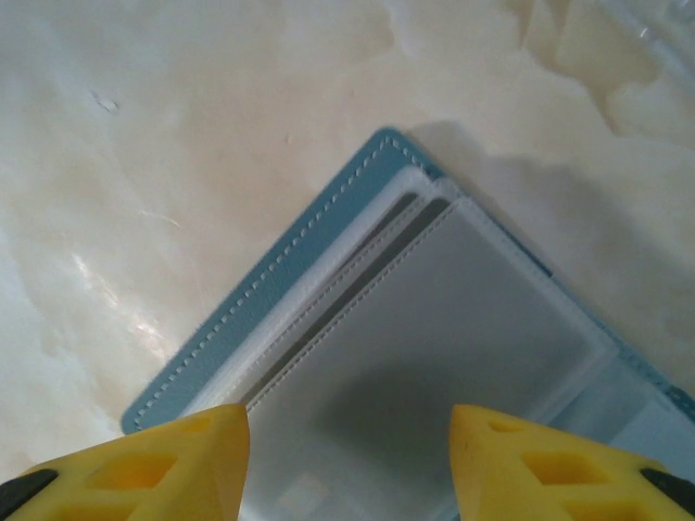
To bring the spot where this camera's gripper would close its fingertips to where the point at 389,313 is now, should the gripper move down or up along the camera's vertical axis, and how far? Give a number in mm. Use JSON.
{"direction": "up", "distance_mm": 23}

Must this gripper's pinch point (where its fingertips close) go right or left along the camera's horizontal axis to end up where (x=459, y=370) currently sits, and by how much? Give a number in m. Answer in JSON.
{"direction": "right", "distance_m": 0.027}

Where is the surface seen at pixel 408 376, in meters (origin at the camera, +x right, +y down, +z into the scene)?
(0.015, 0.027, 0.106)

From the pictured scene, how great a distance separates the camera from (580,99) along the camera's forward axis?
11.2 centimetres

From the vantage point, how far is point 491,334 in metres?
0.106

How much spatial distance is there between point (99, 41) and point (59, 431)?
4.09 inches

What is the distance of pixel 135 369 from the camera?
0.113 metres

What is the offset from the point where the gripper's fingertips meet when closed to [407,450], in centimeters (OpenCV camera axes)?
(1.4, 1.1, 1.3)

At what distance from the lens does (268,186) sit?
11.2cm

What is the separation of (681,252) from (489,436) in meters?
0.083

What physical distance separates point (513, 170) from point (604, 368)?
0.183 ft

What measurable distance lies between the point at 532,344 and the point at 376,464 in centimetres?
4.9

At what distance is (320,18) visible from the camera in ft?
0.362

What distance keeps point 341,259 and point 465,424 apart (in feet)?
0.155

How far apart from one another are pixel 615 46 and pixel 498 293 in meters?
0.073

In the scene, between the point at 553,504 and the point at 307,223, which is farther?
the point at 307,223

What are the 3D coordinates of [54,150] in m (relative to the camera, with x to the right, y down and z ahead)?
(-0.077, -0.030, 0.111)

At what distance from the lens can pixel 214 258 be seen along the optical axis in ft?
0.369

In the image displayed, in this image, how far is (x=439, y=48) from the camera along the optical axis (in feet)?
0.364

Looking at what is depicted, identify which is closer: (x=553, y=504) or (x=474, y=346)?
(x=553, y=504)

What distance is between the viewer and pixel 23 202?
111 mm

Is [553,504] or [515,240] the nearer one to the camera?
[553,504]

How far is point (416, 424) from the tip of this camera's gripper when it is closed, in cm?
2.1

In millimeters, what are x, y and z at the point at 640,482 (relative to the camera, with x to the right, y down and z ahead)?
(42, 31, 60)

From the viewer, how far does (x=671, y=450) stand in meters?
0.108
